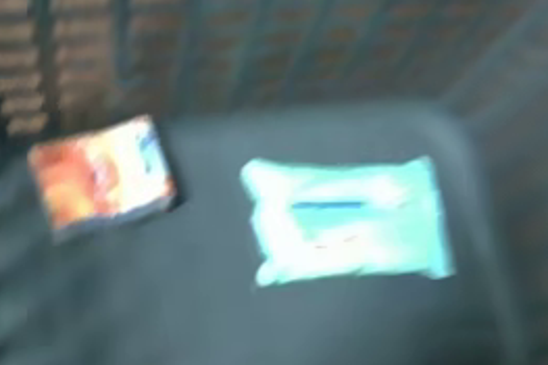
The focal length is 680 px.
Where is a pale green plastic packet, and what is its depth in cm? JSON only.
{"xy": [346, 220], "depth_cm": 44.0}
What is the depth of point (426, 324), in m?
0.445
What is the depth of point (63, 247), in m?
0.404
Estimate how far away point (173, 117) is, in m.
0.434
